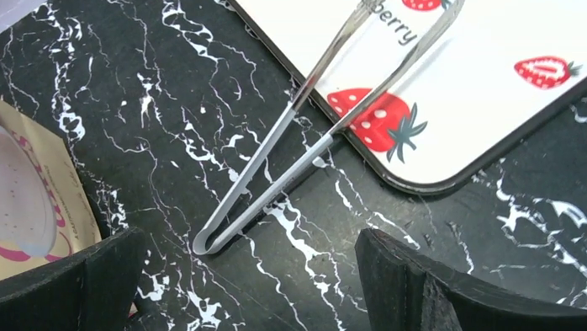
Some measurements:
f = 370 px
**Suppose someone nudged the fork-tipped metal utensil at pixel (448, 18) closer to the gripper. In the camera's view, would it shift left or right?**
left

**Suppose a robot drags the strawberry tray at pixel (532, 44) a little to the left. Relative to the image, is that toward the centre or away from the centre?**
toward the centre

